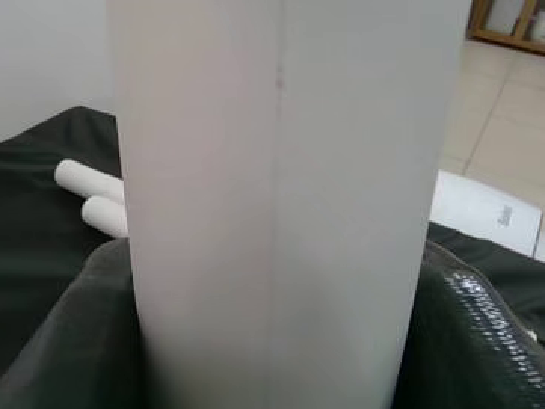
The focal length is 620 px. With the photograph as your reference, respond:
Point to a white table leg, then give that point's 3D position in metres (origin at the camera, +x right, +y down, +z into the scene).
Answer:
(286, 202), at (0.001, 0.000, 0.058)

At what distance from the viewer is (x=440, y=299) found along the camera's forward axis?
7.2 cm

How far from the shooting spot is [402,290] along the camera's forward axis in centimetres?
6.6

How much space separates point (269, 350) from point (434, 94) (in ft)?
0.097

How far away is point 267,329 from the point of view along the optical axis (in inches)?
2.41

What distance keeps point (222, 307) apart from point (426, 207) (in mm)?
23

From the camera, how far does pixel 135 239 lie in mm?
67

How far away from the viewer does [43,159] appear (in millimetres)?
749

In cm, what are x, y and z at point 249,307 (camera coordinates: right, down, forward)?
(-0.2, 1.0, 6.1)

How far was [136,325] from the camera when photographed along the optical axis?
70 mm

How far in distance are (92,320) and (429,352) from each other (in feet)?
0.123

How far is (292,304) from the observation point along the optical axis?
0.198 ft

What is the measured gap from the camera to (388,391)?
73 millimetres

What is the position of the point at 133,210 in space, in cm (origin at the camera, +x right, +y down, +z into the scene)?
(-1.5, 0.1, 6.6)
